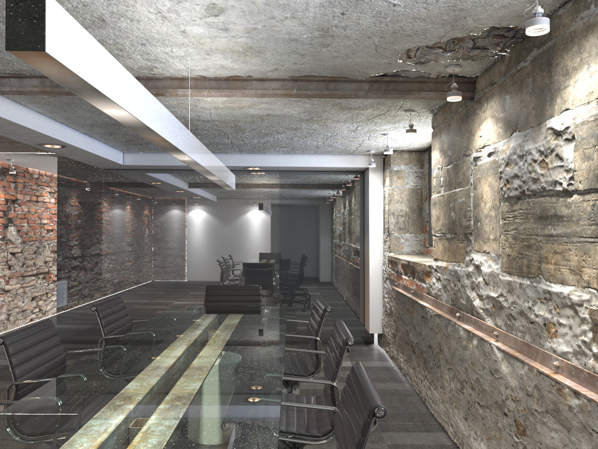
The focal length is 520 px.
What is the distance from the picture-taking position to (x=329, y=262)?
605 centimetres

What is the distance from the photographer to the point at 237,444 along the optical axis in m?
1.44

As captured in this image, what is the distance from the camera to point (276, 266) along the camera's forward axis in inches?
239

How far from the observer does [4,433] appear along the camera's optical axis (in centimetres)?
150

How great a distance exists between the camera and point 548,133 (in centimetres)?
200

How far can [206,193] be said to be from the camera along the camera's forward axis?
6069 mm

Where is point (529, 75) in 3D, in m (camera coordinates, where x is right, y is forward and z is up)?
(0.97, 2.18, 0.63)

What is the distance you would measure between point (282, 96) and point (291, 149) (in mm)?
2482

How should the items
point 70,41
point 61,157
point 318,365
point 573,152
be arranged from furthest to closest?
1. point 61,157
2. point 318,365
3. point 573,152
4. point 70,41

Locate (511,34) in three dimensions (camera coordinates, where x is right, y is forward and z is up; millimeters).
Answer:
(926, 2259, 827)

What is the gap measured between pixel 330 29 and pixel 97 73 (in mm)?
1233

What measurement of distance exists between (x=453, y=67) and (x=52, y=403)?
2308 millimetres

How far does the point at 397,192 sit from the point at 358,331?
69.0 inches

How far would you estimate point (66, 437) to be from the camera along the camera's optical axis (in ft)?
4.85

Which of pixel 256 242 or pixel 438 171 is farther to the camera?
pixel 256 242

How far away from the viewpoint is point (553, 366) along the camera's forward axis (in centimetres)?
192

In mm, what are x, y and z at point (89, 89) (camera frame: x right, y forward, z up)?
(-487, 1205, 315)

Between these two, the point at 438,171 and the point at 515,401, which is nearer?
the point at 515,401

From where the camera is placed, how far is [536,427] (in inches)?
83.0

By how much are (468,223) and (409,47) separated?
1073mm

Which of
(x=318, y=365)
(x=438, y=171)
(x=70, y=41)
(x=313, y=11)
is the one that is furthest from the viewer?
(x=438, y=171)

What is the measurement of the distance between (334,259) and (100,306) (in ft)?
10.7

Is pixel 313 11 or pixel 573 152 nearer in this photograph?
pixel 573 152
